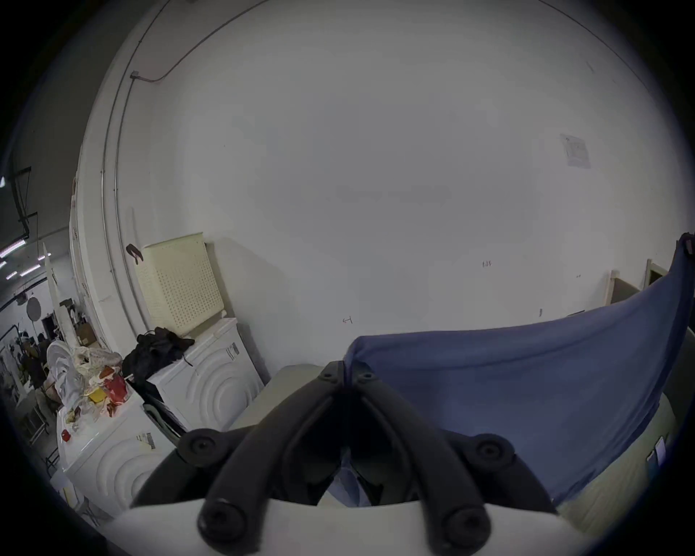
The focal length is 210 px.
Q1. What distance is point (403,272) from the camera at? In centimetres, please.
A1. The camera sees point (403,272) at a depth of 81.7 centimetres.

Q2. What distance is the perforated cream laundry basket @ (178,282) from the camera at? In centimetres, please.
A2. In this image, the depth of the perforated cream laundry basket @ (178,282) is roughly 74.1 centimetres.

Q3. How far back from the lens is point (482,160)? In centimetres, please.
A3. Along the camera's viewing axis, point (482,160) is 60.1 centimetres out.

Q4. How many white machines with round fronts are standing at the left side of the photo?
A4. There are two white machines with round fronts.

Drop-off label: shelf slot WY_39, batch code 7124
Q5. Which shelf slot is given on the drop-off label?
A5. The shelf slot is WY_39.

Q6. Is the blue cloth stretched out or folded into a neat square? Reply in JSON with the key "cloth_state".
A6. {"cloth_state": "stretched out"}

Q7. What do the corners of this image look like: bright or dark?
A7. The corners are dark, as the view is rounded off by a wide-angle lens.

